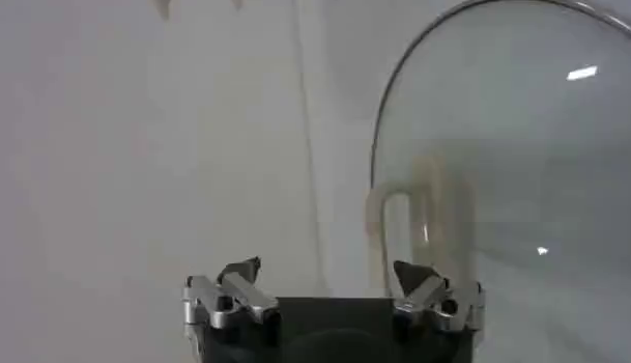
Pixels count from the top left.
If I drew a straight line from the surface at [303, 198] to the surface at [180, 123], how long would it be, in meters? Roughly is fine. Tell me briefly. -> distance from the surface at [303, 198] to the surface at [180, 123] is roughly 0.25 meters
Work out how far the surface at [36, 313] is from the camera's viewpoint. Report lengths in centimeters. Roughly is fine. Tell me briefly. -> From the viewpoint of this photo, the surface at [36, 313] is 55 centimeters away.
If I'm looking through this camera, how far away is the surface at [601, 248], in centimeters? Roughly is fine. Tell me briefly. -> The surface at [601, 248] is at a depth of 15 centimeters.
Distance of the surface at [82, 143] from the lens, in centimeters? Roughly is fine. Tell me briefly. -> The z-distance from the camera to the surface at [82, 143] is 53 centimeters.
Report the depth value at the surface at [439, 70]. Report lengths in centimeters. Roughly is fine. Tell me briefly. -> The camera sees the surface at [439, 70] at a depth of 23 centimeters.
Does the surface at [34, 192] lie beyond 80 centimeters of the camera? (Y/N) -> N
